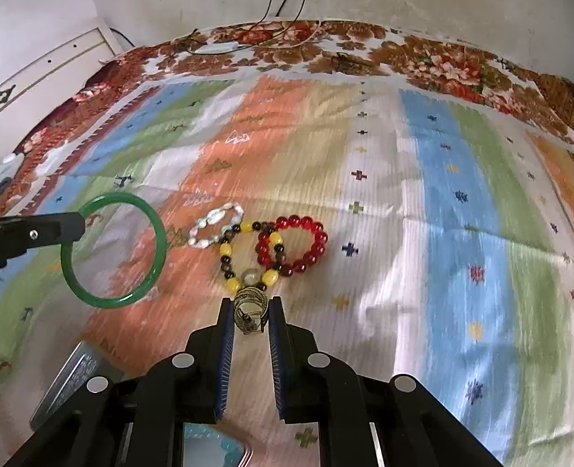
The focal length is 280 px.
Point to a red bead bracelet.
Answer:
[309, 246]

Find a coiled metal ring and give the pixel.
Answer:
[250, 308]

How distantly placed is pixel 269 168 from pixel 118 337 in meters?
0.273

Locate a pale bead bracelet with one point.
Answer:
[216,224]

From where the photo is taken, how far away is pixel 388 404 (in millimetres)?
64

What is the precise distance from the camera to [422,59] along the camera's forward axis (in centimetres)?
62.1

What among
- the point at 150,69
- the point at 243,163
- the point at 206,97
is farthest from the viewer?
the point at 150,69

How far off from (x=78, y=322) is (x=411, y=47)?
0.982 meters

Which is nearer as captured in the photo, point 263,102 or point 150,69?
point 263,102

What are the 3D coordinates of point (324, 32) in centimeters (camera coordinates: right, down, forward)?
(14.0, -64.3, 72.8)

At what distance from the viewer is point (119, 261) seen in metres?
0.274

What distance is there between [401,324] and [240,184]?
0.807 feet

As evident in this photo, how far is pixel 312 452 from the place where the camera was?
0.502 feet

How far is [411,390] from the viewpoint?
6.4 centimetres

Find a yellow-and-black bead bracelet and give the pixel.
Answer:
[226,254]

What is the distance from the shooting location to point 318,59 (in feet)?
2.136

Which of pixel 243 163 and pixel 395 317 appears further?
pixel 243 163

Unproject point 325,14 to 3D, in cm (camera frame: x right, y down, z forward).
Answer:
(15.8, -74.5, 73.6)

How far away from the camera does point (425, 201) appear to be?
0.305 metres

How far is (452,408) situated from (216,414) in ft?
0.683

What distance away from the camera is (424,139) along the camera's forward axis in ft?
1.294
